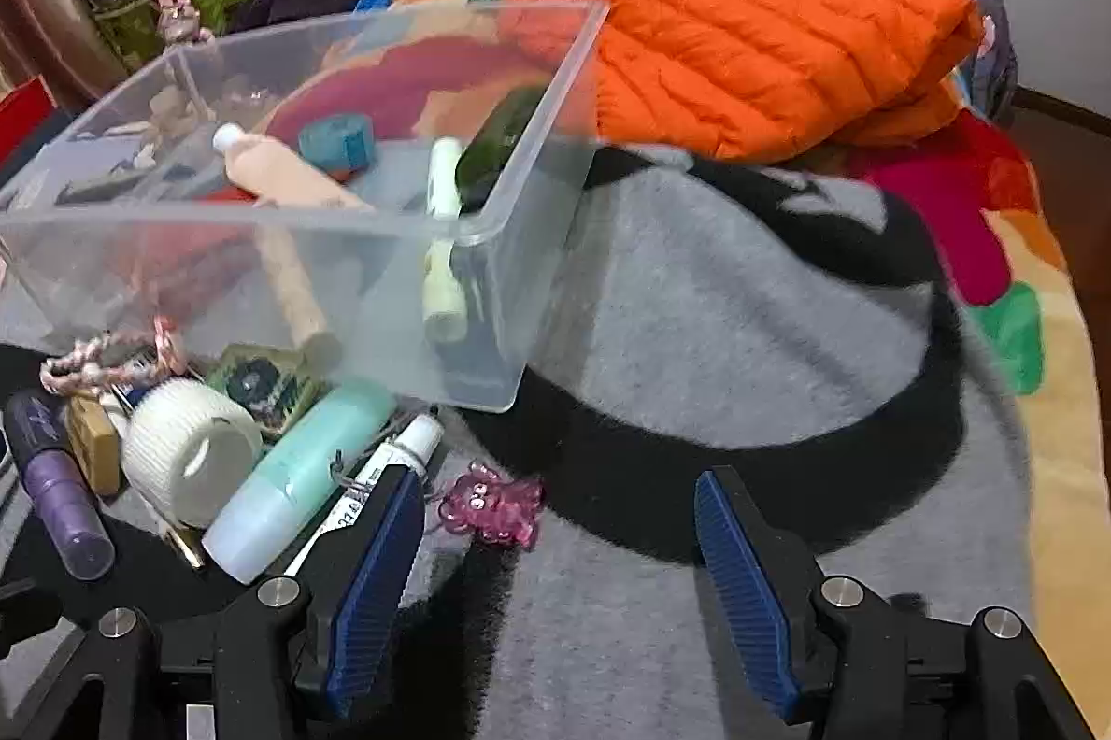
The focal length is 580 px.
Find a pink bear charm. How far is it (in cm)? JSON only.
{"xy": [491, 506], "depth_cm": 14.9}
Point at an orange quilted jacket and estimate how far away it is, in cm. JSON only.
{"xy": [754, 25], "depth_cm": 39.1}
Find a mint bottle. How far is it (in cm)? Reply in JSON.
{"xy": [294, 473], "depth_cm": 14.4}
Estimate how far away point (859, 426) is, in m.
0.156
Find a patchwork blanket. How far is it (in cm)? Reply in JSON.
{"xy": [1023, 240], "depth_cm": 36.7}
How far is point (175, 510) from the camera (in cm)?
12.6
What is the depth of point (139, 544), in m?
0.141
